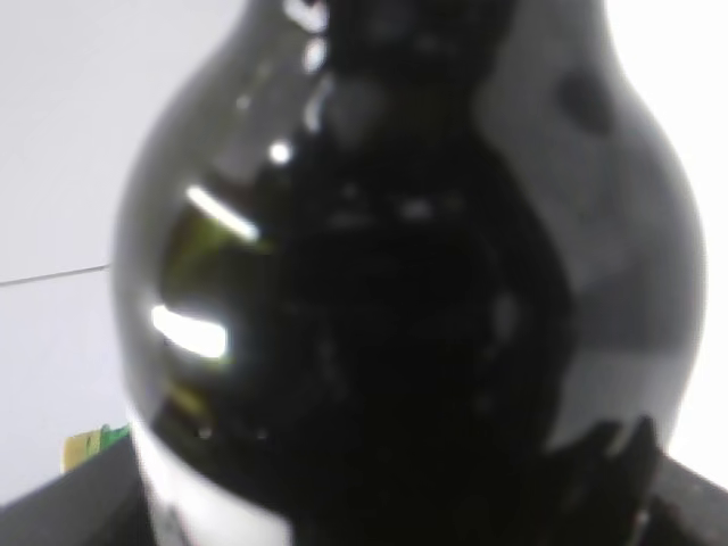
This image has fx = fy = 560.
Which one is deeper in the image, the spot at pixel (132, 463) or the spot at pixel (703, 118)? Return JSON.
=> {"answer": "spot at pixel (703, 118)"}
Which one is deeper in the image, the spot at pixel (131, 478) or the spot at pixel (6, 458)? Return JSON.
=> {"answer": "spot at pixel (6, 458)"}
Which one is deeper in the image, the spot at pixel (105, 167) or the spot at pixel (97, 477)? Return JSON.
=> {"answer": "spot at pixel (105, 167)"}
